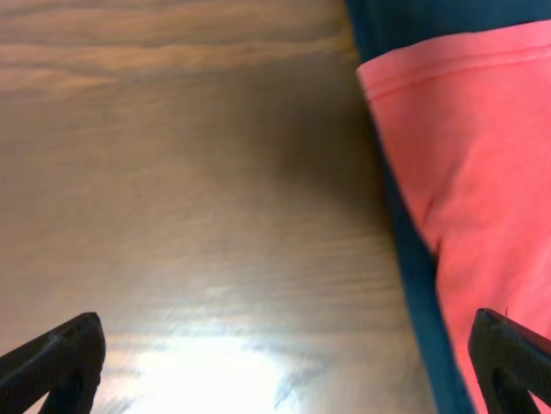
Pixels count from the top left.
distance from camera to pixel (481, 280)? Along the camera's viewing axis, pixel (481, 280) is 187 mm out.
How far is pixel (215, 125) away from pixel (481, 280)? The actual distance between pixel (215, 125) and pixel (481, 280) is close to 171 mm.
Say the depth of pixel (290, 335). The depth of pixel (290, 335) is 216 mm.
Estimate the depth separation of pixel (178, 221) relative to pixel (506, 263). Depth-wise, pixel (178, 221) exceeds pixel (506, 263) by 34 mm.
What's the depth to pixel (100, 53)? In this image, the depth of pixel (100, 53) is roughly 233 mm.
